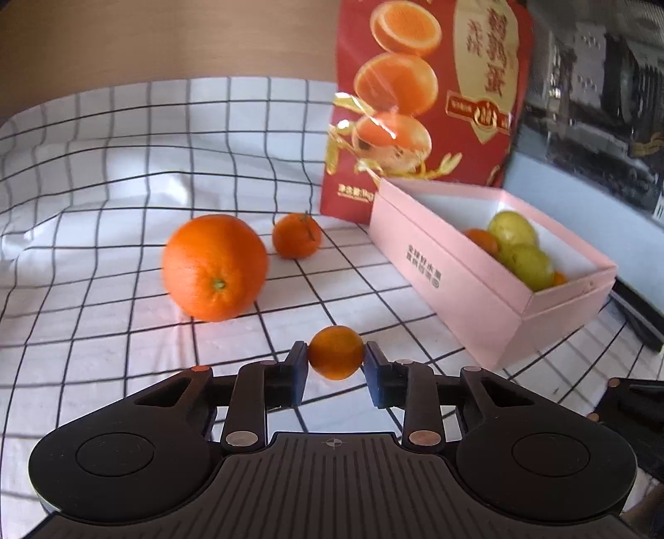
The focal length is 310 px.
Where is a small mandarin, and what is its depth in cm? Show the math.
Pixel: (297, 235)
Edges: (272, 236), (321, 236)
Span in the image = 321 − 272 = 49 px
True span ≈ 4.4 cm
Depth = focal length × true span ÷ span in the image = 310 × 4.4 ÷ 49 = 27.8 cm
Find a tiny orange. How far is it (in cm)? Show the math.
Pixel: (336, 353)
Edges: (316, 372), (356, 332)
Span in the image = √((356 − 316)² + (372 − 332)²) = 57 px
True span ≈ 2.6 cm
Depth = focal length × true span ÷ span in the image = 310 × 2.6 ÷ 57 = 14.1 cm
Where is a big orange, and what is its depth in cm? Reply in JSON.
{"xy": [215, 267], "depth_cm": 16.3}
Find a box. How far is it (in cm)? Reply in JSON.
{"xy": [477, 290], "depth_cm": 19.4}
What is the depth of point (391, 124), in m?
0.304
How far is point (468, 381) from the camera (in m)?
0.085
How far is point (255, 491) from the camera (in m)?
0.045
